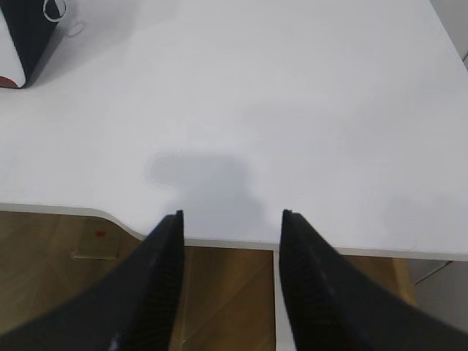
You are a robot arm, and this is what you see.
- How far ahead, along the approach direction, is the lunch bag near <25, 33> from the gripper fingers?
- 31.1 cm
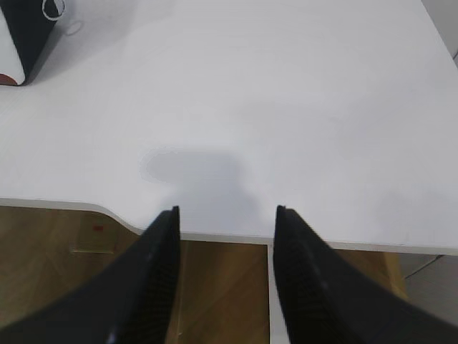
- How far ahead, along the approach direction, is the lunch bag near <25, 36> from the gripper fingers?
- 31.2 cm
